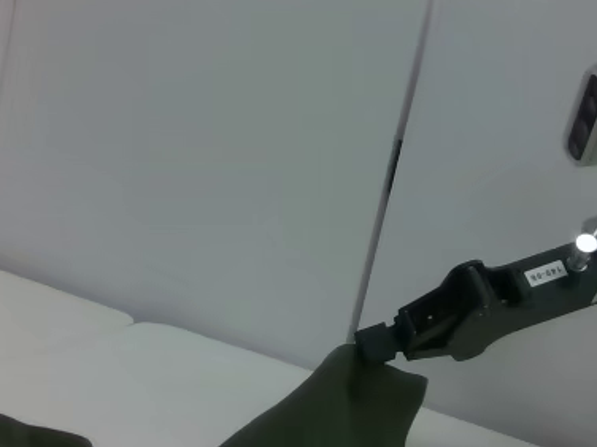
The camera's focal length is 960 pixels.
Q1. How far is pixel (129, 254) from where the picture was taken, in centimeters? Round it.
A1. Approx. 87 cm

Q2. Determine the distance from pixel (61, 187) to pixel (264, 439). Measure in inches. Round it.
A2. Approx. 18 in

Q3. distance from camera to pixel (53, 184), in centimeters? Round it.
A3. Approx. 89 cm

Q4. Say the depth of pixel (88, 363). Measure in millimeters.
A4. Approx. 685 mm

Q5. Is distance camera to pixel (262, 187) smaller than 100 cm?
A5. Yes

